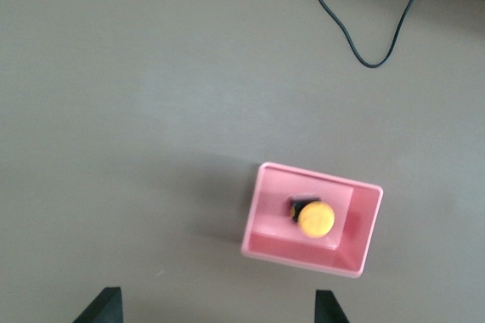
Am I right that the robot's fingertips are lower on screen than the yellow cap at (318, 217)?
Yes.

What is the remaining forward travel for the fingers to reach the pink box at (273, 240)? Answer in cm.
Roughly 27.1 cm ahead of the tips.

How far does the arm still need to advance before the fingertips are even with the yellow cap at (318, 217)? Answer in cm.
Roughly 19.9 cm ahead of the tips.

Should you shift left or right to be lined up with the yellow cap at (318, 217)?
Should be right.

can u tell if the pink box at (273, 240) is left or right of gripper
Right, judging by the image.

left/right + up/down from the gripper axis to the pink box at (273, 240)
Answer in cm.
Shift 5.4 cm right and 5.5 cm down.

